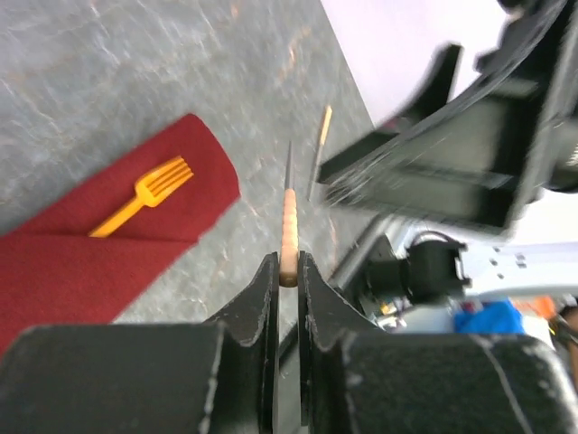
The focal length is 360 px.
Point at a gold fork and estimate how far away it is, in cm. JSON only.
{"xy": [155, 185], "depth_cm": 28.9}
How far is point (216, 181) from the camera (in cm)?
33.0
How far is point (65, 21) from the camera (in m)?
0.290
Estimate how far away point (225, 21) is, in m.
0.440
